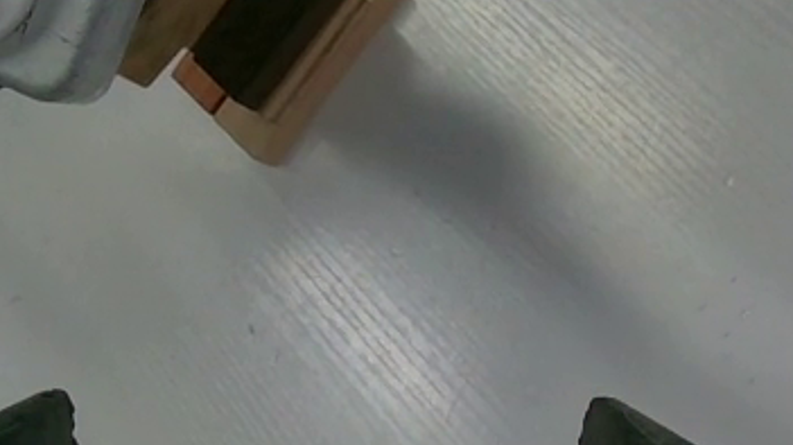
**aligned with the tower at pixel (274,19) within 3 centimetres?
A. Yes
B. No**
B.

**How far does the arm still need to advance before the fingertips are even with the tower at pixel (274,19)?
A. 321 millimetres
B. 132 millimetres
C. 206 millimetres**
C.

